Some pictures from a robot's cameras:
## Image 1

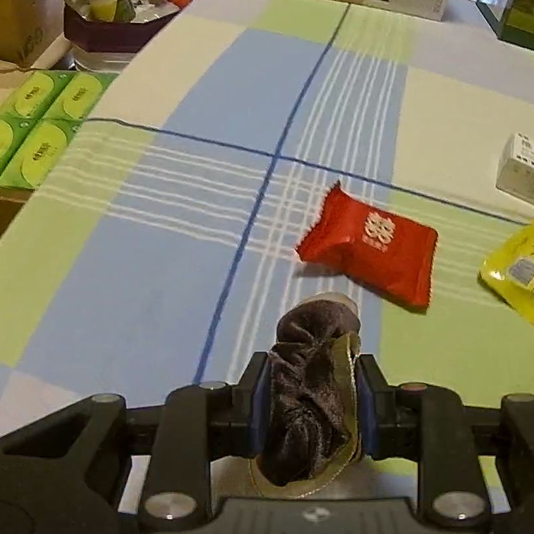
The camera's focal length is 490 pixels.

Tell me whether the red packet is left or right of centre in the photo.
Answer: Right.
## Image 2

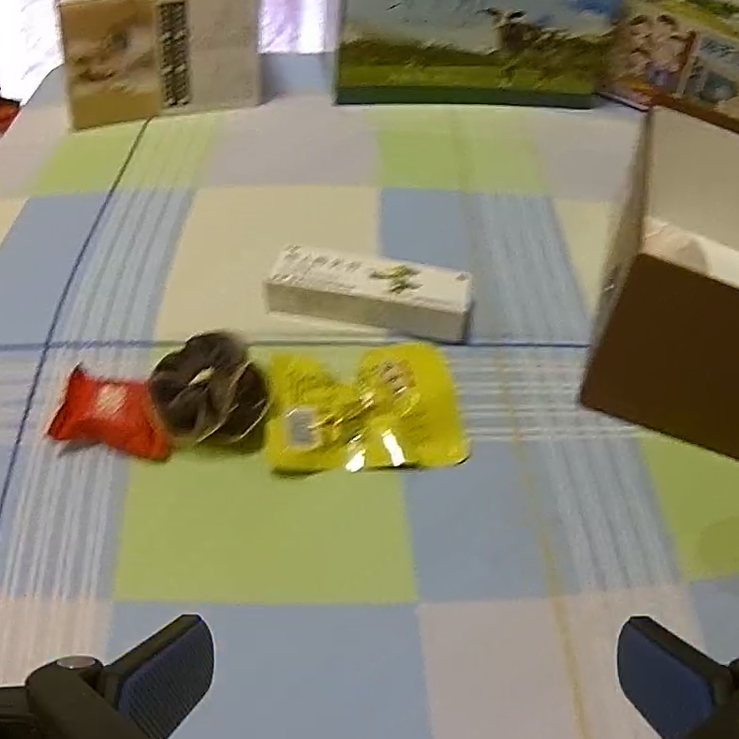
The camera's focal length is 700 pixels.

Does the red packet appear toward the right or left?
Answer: Left.
